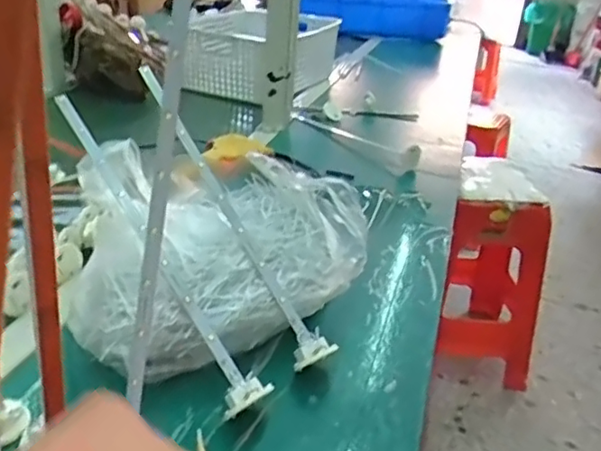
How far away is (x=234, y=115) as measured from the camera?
130.5 centimetres

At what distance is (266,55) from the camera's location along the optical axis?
1.068 meters

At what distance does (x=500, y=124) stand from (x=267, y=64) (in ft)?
6.594

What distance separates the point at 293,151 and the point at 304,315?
734 millimetres

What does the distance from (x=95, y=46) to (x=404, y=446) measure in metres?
1.034

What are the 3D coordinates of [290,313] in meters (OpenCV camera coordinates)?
(-0.008, 0.072, 0.495)

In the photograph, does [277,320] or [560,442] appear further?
[560,442]

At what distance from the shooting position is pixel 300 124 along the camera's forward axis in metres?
1.175

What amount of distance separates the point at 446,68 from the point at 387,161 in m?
1.281

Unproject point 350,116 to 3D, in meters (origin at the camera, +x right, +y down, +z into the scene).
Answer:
(0.095, -0.207, 1.159)

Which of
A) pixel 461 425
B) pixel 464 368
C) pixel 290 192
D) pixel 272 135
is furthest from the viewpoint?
pixel 464 368

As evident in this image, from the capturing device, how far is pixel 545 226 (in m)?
1.524

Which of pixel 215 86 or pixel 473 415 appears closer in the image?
pixel 215 86

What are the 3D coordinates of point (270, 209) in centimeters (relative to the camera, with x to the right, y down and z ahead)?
(-2.9, -1.5, 58.8)

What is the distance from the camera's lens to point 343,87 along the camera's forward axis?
1495 mm

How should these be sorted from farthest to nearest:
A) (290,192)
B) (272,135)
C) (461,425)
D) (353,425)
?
1. (461,425)
2. (272,135)
3. (290,192)
4. (353,425)

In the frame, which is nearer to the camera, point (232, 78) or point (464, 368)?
point (232, 78)

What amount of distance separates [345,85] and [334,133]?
0.438m

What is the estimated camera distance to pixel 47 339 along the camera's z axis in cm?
27.3

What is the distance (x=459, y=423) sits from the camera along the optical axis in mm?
1512

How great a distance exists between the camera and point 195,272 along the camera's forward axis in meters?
0.476

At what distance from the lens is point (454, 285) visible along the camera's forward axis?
196.4 cm

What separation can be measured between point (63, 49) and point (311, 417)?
1019mm
